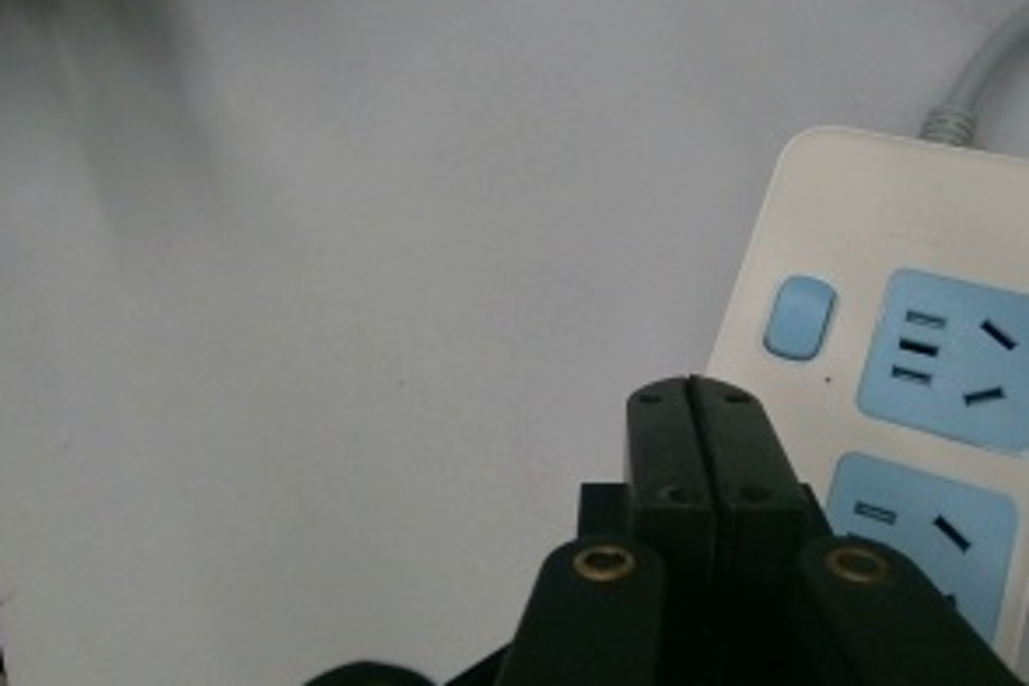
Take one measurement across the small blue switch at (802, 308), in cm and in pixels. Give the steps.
Actual size ≈ 1.8 cm
Edges: (787, 354), (813, 278)
Apparent size = sqrt((813 - 787)^2 + (354 - 278)^2) = 80 px
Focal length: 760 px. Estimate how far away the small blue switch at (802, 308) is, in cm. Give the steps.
Distance from the camera = focal length * actual size / apparent size = 760 * 1.8 / 80 = 17.1 cm
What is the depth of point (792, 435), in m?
0.15
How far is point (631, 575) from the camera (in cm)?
6.6
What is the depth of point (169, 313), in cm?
23.5
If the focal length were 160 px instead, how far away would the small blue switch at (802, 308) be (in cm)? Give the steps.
Distance from the camera = focal length * actual size / apparent size = 160 * 1.8 / 80 = 3.6 cm
